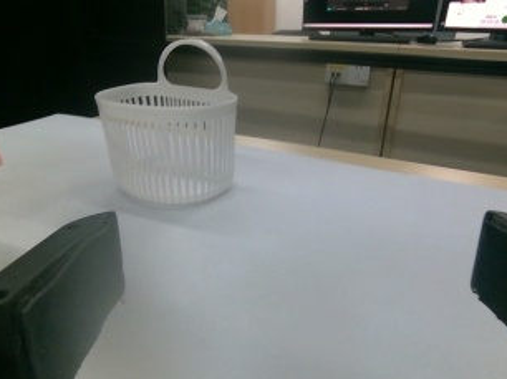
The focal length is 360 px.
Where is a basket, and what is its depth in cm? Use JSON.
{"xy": [168, 121], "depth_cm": 29.8}
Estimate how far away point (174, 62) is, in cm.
173.2
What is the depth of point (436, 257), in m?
0.270
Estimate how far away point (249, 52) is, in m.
1.562
